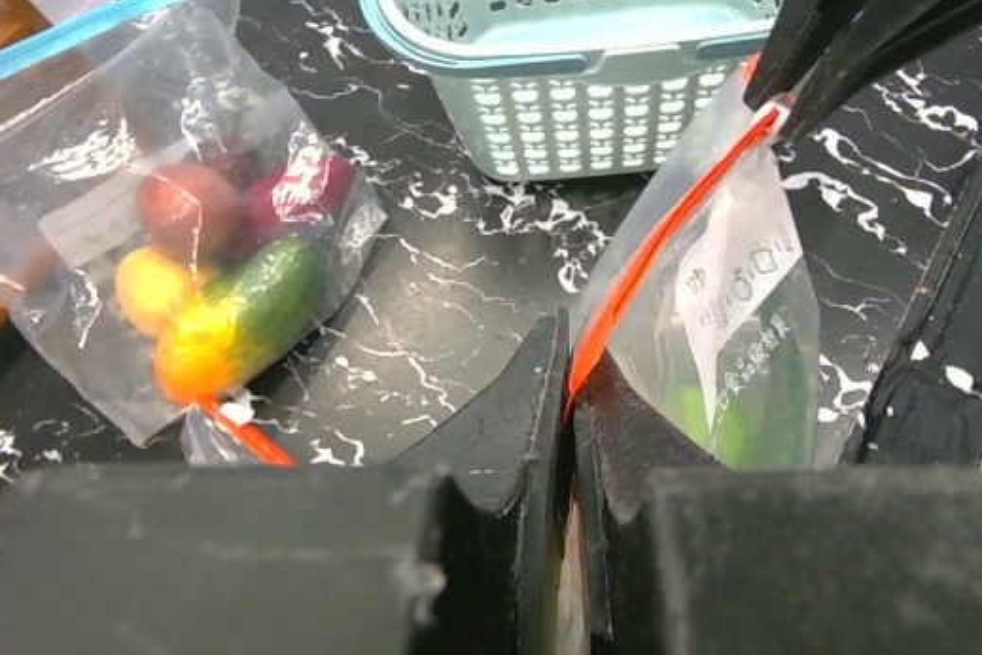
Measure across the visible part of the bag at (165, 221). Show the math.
True size ≈ 23.8 cm
Edge pixels: (45, 33), (260, 369)
Size in pixels = sqrt((260 - 45)^2 + (369 - 33)^2) = 399 px
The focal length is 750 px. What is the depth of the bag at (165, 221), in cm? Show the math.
Depth = focal length * true size / size in pixels = 750 * 23.8 / 399 = 44.7 cm
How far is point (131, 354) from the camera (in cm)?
43.7
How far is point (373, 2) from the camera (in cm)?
40.5
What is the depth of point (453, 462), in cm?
7.9
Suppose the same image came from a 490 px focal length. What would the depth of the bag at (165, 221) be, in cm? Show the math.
Depth = focal length * true size / size in pixels = 490 * 23.8 / 399 = 29.2 cm
